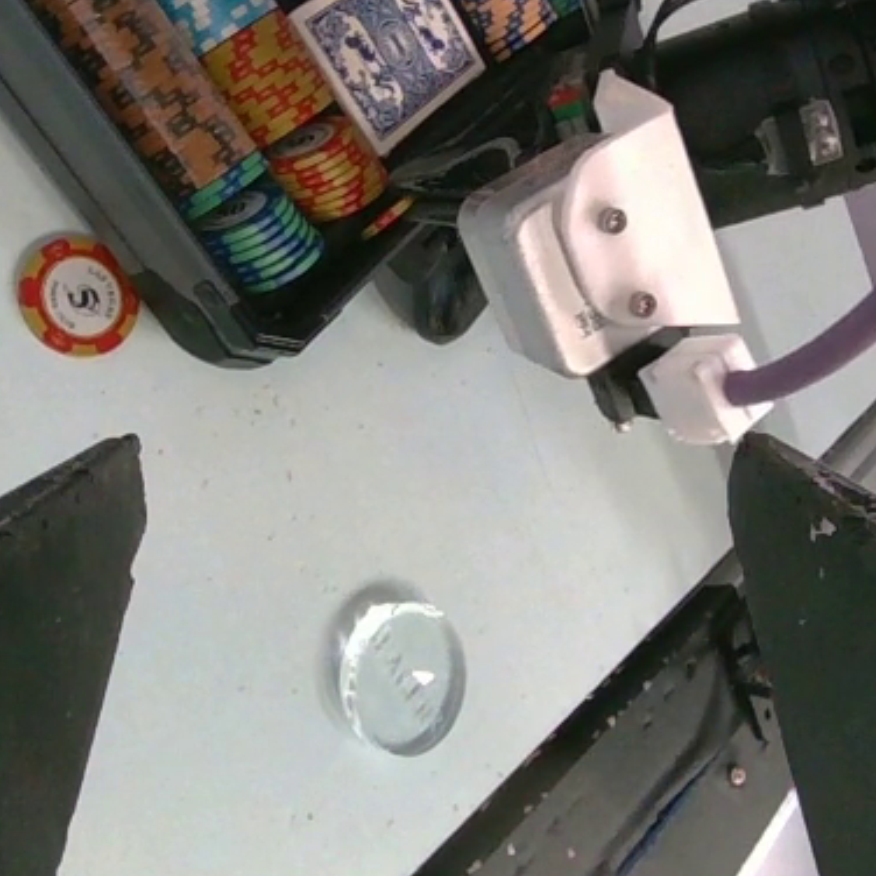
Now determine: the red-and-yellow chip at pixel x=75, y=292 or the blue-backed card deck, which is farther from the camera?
the blue-backed card deck
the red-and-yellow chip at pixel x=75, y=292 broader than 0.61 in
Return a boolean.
true
